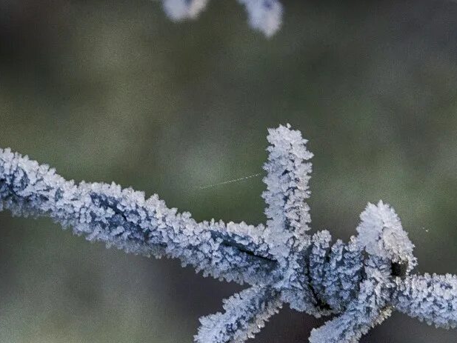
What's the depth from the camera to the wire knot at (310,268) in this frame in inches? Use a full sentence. The wire knot at (310,268) appears at a camera distance of 4.9 inches.
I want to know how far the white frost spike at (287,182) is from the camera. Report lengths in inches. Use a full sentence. In this image, the depth of the white frost spike at (287,182) is roughly 4.6 inches.
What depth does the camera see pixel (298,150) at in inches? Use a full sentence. The camera's distance to pixel (298,150) comes out to 4.5 inches.
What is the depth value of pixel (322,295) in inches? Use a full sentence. Looking through the camera, pixel (322,295) is about 4.9 inches away.
